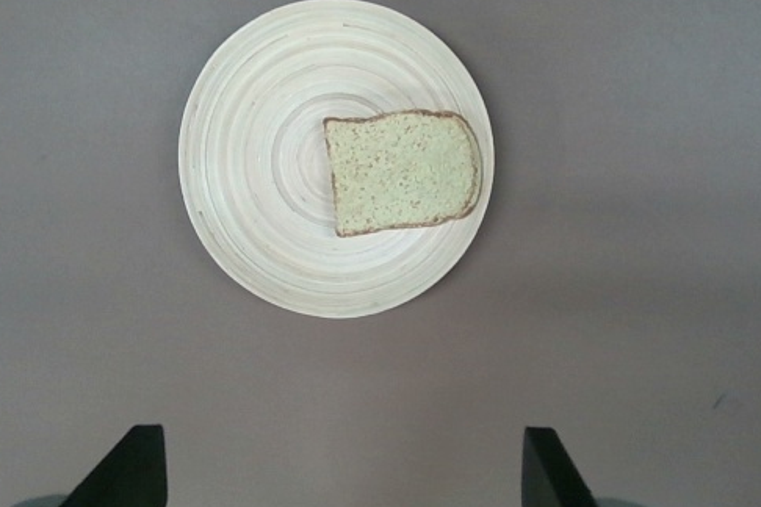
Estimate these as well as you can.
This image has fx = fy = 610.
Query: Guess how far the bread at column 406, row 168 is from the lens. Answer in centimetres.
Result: That's 57.6 cm.
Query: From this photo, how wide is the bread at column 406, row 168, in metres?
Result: It measures about 0.143 m.
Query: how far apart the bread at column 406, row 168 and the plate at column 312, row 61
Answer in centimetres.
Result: About 13.6 cm, straight-line.
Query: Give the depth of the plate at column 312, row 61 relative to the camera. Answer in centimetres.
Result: Its depth is about 58.1 cm.
